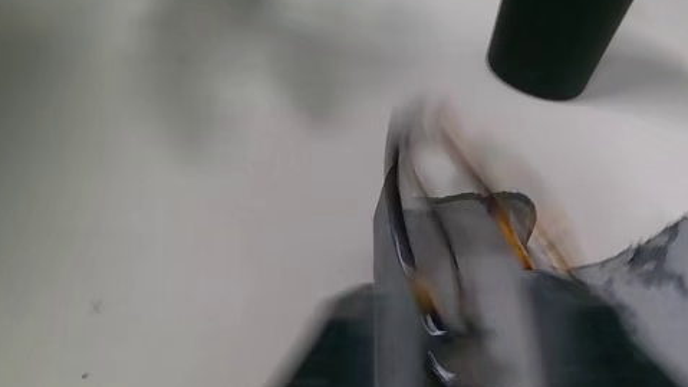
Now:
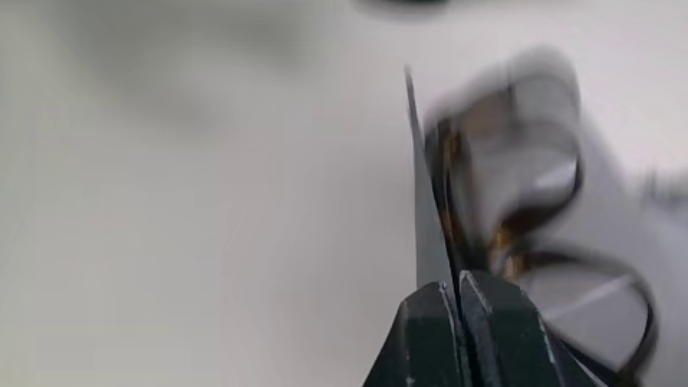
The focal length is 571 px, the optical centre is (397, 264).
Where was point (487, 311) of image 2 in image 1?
on the gripper
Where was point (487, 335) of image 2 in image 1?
on the gripper
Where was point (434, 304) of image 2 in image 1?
on the gripper
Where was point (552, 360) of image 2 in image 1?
on the gripper
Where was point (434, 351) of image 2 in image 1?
on the gripper
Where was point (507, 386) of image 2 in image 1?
on the gripper
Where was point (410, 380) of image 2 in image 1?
on the gripper
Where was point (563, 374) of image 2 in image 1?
on the gripper
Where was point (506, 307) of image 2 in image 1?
on the gripper
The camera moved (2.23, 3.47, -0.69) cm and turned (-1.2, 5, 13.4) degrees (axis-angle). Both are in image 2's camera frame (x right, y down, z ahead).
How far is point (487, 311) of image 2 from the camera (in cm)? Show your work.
Match in image 1: it moves with the camera, so can't triangulate
Estimated depth: about 7.5 cm
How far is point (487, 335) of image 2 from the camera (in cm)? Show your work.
Match in image 1: it moves with the camera, so can't triangulate
Estimated depth: about 7.1 cm
